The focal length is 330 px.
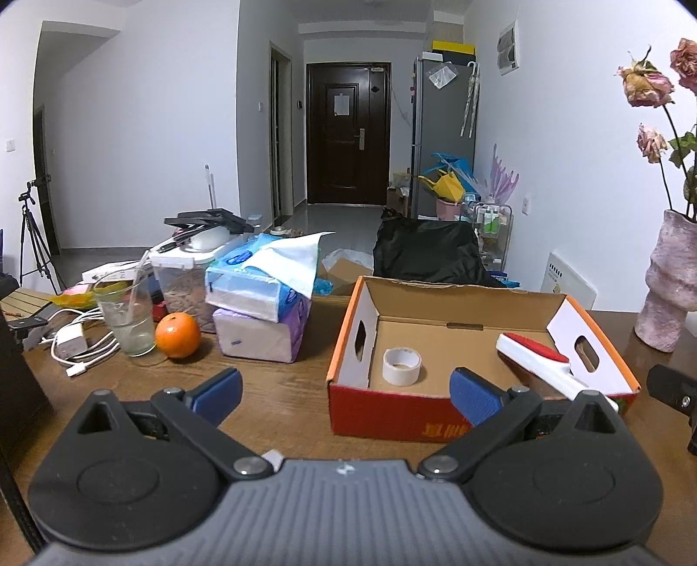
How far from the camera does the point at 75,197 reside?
2549 mm

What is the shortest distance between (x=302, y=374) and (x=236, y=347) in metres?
0.09

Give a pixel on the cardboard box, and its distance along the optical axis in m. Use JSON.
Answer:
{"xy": [471, 314], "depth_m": 0.464}

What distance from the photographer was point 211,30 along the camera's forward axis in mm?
1858

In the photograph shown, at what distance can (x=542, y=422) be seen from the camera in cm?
8.0

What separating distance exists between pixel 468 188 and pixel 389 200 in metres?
2.13

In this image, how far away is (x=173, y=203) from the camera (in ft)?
8.36

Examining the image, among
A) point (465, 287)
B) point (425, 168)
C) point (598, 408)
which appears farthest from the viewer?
point (425, 168)

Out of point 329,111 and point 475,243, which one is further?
point 329,111

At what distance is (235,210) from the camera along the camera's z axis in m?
2.58

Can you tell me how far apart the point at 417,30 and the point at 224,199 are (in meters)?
3.39

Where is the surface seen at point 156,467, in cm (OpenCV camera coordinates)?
(-3.9, 3.6, 5.1)

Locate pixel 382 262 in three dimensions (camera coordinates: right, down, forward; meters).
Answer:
(0.149, -0.119, 1.393)

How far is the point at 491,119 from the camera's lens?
6.890 feet

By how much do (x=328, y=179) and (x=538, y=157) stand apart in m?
3.53

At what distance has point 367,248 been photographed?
299.0cm

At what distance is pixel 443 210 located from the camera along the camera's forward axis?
250.0 cm

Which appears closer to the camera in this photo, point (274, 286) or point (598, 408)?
point (598, 408)
